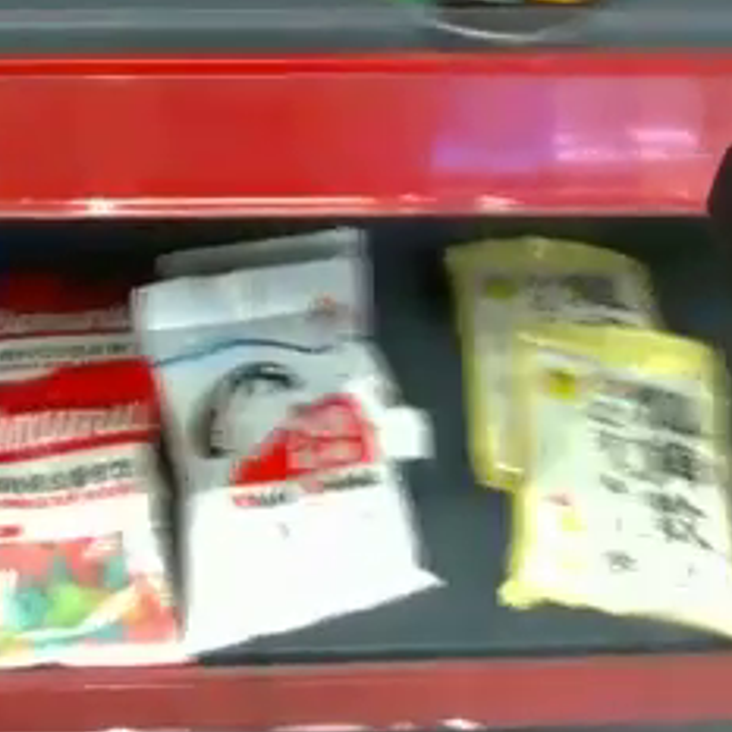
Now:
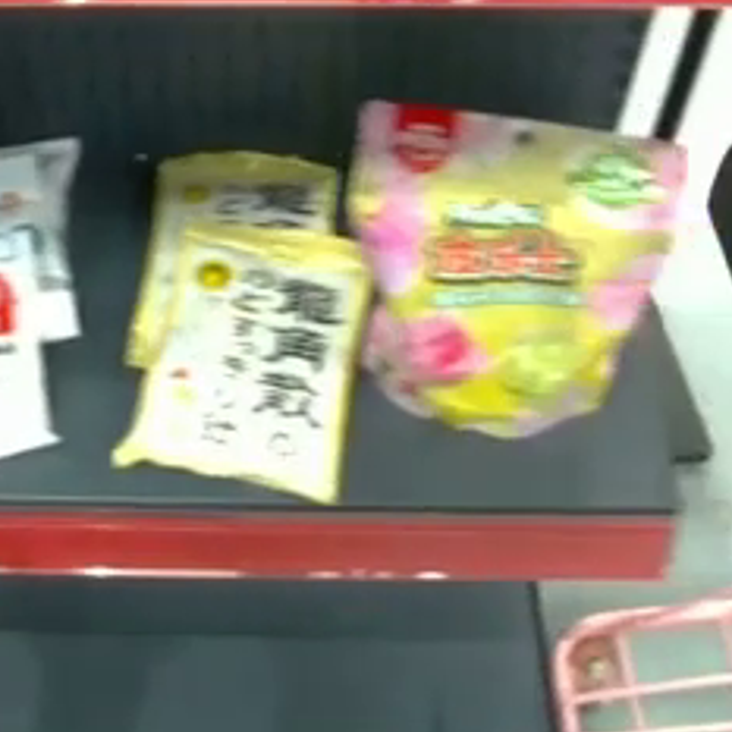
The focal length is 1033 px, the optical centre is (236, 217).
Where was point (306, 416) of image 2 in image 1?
[699, 541]
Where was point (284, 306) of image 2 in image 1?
[639, 416]
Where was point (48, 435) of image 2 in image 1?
[426, 575]
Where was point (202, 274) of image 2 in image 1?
[546, 382]
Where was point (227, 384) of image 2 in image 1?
[617, 510]
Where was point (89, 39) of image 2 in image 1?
hidden
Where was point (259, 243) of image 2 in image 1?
[589, 344]
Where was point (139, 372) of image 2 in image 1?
[502, 495]
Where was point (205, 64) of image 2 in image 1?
hidden
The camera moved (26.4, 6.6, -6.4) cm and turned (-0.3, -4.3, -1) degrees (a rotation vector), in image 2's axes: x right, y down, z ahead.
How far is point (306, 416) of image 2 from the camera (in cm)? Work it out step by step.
In image 1: (699, 541)
Lens distortion: small
With the camera's turn undone = (699, 541) rotated by (0.3, 4.3, 1) degrees = (789, 556)
Disparity in x = 789 - 306 = 483 px
Pixels from centre = 789 - 236 = 553 px
Depth = (focal length * move right - pixels from centre * move ahead) / disparity = (1033 * 26.4 - 553 * (-6.4)) / 483 = (27271.2 - (-3539.2)) / 483 = 30810.4 / 483 = 63.8 cm
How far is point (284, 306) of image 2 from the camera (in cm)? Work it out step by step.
In image 1: (639, 416)
Lens distortion: small
With the camera's turn undone = (639, 416) rotated by (0.3, 4.3, 1) degrees = (727, 425)
Disparity in x = 727 - 284 = 443 px
Pixels from centre = 727 - 236 = 491 px
Depth = (focal length * move right - pixels from centre * move ahead) / disparity = (1033 * 26.4 - 491 * (-6.4)) / 443 = (27271.2 - (-3142.4)) / 443 = 30413.6 / 443 = 68.7 cm
